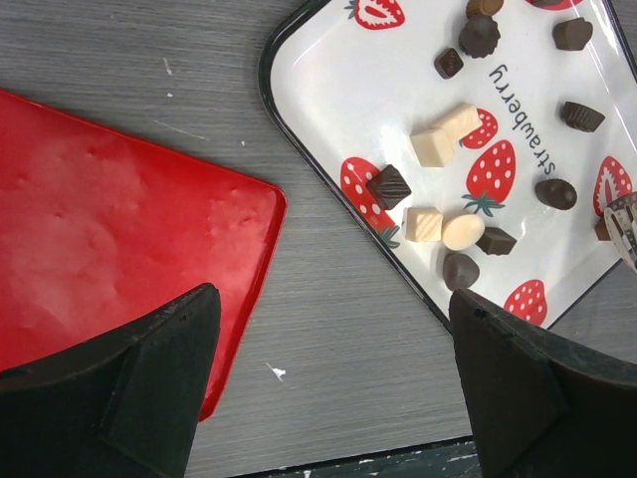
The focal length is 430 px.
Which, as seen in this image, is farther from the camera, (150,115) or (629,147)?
(629,147)

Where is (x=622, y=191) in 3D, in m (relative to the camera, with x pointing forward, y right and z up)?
(0.394, 0.291, 0.045)

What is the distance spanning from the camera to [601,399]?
2.39 inches

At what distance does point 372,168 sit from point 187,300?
0.230 meters

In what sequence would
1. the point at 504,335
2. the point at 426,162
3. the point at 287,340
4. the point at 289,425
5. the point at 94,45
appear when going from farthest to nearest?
the point at 289,425, the point at 287,340, the point at 426,162, the point at 94,45, the point at 504,335

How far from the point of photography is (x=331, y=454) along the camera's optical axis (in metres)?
0.399

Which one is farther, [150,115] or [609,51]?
[609,51]

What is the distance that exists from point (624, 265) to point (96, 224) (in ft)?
1.599

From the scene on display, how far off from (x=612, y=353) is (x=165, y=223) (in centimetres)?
47.9

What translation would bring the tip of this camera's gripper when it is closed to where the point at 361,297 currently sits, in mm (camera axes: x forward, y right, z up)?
(213, 32, -30)

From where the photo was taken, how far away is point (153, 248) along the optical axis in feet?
1.017

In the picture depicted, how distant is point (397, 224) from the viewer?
0.347 meters

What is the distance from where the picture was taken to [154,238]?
308 mm

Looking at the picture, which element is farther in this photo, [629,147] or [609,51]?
[629,147]

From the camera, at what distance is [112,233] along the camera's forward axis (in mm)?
301

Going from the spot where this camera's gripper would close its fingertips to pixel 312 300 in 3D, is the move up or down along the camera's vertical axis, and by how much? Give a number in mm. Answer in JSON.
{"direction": "down", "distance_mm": 31}

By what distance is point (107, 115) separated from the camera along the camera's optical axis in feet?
0.928

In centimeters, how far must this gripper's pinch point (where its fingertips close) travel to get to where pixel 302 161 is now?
18.8

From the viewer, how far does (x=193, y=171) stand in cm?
30.2

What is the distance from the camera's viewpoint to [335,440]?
1.299ft

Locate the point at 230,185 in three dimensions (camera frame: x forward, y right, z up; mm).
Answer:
(311, -62, 38)

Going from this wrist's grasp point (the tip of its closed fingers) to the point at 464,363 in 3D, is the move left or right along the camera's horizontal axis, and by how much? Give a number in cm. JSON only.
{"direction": "right", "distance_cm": 3.9}

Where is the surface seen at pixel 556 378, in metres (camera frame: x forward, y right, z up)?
(0.074, 0.042, -0.025)

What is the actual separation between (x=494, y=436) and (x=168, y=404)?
81mm

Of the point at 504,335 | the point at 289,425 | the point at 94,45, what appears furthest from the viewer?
the point at 289,425

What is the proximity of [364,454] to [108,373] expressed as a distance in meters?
0.385

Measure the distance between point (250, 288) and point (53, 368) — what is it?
0.846ft
